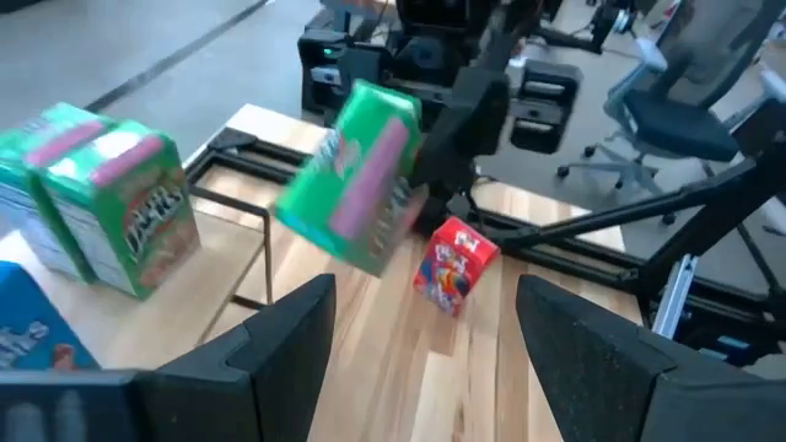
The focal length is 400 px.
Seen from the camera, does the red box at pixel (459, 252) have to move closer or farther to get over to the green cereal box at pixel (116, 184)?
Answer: closer
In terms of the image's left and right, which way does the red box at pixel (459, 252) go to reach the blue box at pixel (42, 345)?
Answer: left
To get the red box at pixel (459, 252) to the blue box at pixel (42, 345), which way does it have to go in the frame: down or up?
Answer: down
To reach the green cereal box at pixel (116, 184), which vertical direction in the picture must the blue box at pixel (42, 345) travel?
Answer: up
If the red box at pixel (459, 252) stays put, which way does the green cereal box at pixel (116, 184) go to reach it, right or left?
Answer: right
